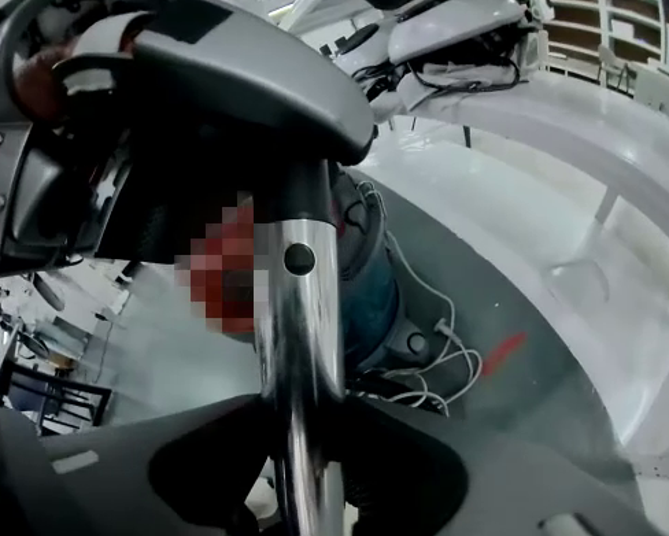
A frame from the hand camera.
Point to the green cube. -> I don't see a green cube.
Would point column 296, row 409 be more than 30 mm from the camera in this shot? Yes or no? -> Yes
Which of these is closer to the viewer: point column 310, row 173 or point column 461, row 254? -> Point column 310, row 173
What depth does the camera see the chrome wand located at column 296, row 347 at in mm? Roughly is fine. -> 74 mm
